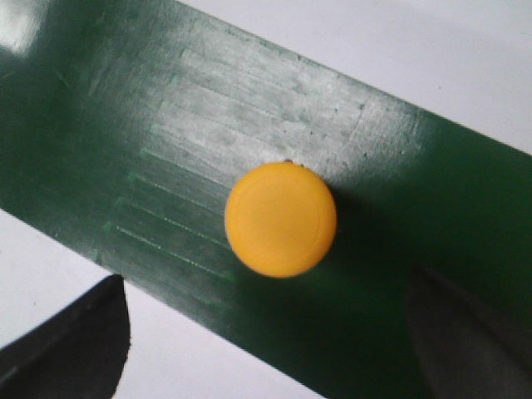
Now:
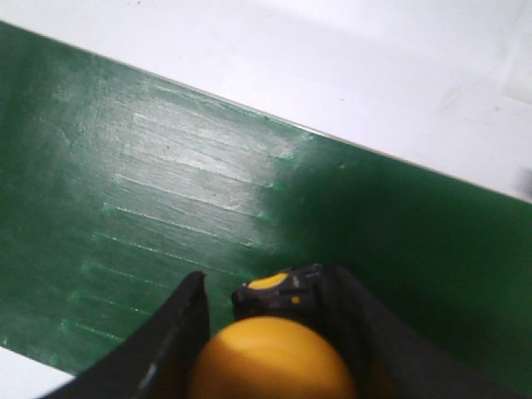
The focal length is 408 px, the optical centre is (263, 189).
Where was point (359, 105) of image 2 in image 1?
[454, 92]
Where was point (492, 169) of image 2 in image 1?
out of view
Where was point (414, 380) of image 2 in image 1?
on the gripper
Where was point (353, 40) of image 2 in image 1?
[456, 29]
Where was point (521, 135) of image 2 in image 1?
out of view
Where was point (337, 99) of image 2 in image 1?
[433, 85]
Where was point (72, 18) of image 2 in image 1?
out of view
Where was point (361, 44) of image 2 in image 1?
[463, 34]
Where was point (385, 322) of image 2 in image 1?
on the gripper
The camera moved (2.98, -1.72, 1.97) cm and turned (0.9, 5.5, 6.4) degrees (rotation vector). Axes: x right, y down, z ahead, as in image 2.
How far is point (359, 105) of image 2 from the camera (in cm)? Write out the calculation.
In image 1: (454, 92)
Lens distortion: small
Without the rotation = (454, 92) rotated by (-0.9, -5.5, -6.4) degrees = (397, 85)
Disparity in x = 397 - 359 = 38 px
Pixels from centre = 397 - 263 = 134 px
Depth = (focal length * move right - pixels from centre * move ahead) / disparity = (408 * 2.98 - 134 * 1.97) / 38 = (1215.84 - 263.98) / 38 = 951.86 / 38 = 25.0 cm
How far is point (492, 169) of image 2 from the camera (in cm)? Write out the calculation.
In image 1: out of view, so can't triangulate
Estimated depth: about 25.0 cm
